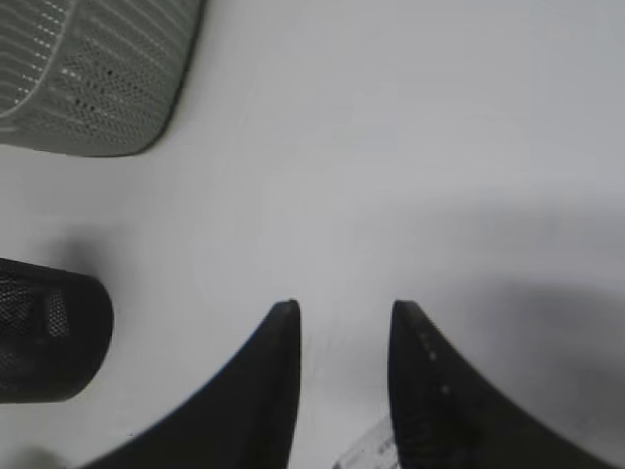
Prompt: to point at the grey eraser seen at 371,455 how must the gripper move in left right and up down
Roughly is fine. Reply in plain English.
Response: Needs 1 centimetre to the right and 10 centimetres down to point at the grey eraser seen at 371,455.

